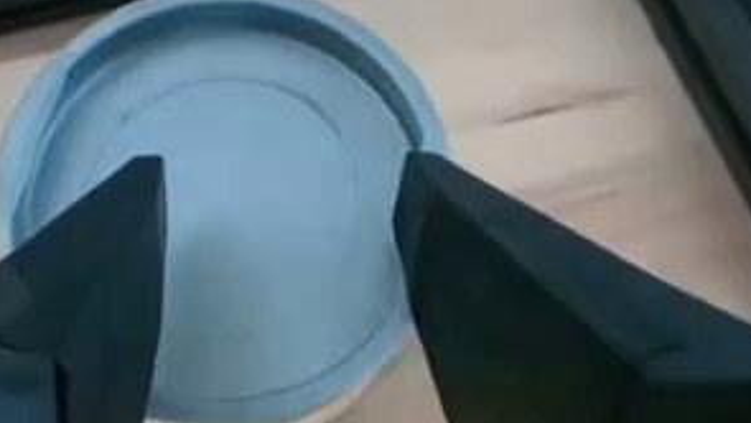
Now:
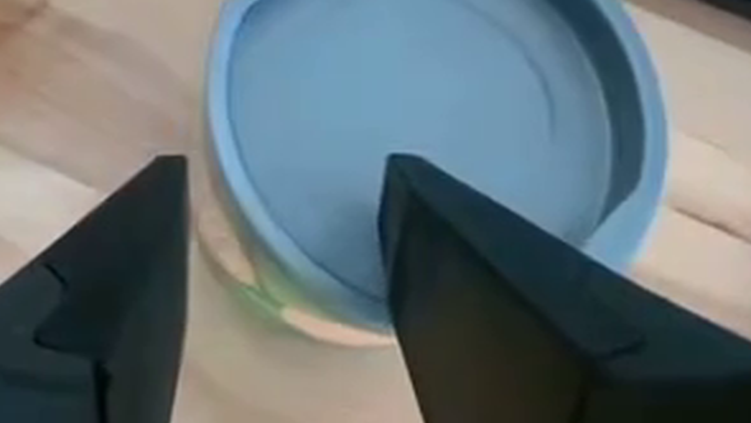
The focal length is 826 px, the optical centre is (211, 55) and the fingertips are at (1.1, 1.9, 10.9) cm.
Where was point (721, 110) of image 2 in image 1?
[481, 14]
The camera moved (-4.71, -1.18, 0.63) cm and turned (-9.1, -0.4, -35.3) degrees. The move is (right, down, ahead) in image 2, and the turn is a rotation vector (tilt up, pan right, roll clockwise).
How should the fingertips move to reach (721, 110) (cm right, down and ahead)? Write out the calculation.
Same point in image 1: (481, 14)
Lens distortion: small
Without the rotation = (481, 14) rotated by (9.1, 0.4, 35.3) degrees = (501, 57)
Disparity in x = 501 - 721 = -220 px
Pixels from centre = 501 - 211 = 290 px
Depth = (focal length * move right - pixels from centre * move ahead) / disparity = (826 * (-4.71) - 290 * 0.63) / (-220) = (-3890.46 - 182.7) / (-220) = -4073.16 / (-220) = 18.5 cm
Right of the camera = (x - centre x) * depth / focal length = (721 - 211) * 18.5 / 826 = 11.4 cm
Down from the camera = (y - centre y) * depth / focal length = (110 - 55) * 18.5 / 826 = 1.2 cm
Offset = (right, down, depth) - fingertips = (11.4, 1.2, 18.5) - (1.1, 1.9, 10.9) = (10.3, -0.7, 7.6) cm
Would the fingertips close on that exact spot? no
